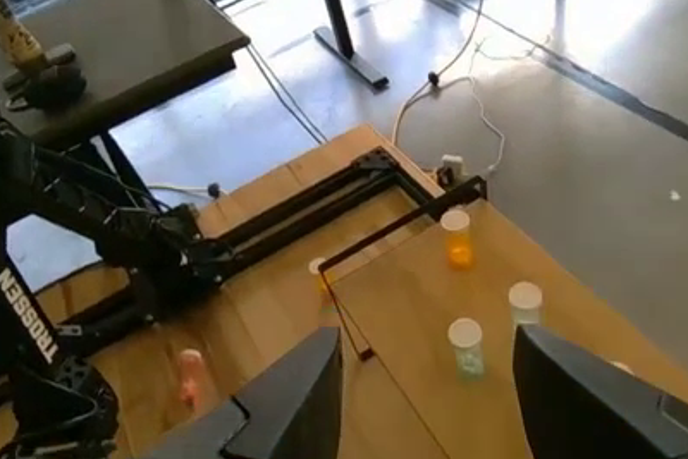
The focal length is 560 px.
the white cap at (466, 334) range from camera: 44.0cm
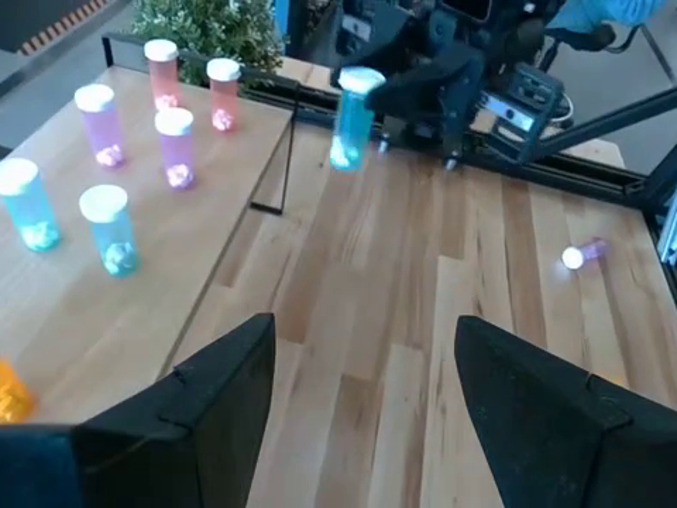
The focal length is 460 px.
the pink bottle at (93, 98) range from camera: 34.0cm
